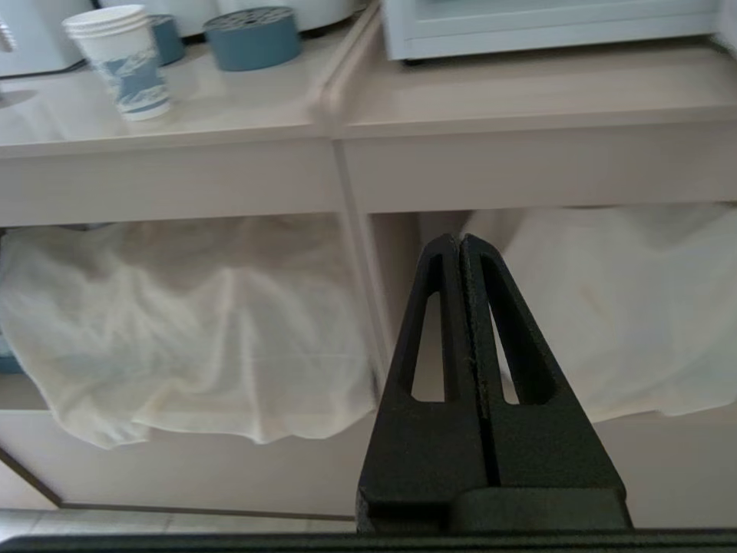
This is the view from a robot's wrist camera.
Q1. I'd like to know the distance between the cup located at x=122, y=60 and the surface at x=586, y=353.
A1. Around 68.2 cm, point to point.

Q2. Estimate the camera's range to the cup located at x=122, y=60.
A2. It's roughly 52.0 cm from the lens.

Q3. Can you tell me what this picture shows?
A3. A black gripper points toward a pale counter with pale cloths hanging over the open shelves below, and paper cups, blue round objects and part of a white boxy item on top.

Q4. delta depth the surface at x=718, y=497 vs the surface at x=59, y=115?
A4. The surface at x=718, y=497 sits 20.3 cm further back.

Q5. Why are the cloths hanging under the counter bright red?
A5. The cloths hanging under the counter are actually a whitish cream color, not red.

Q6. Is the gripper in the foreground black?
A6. Yes, the gripper in the foreground is black.

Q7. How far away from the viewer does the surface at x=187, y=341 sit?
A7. The depth is 86.4 cm.

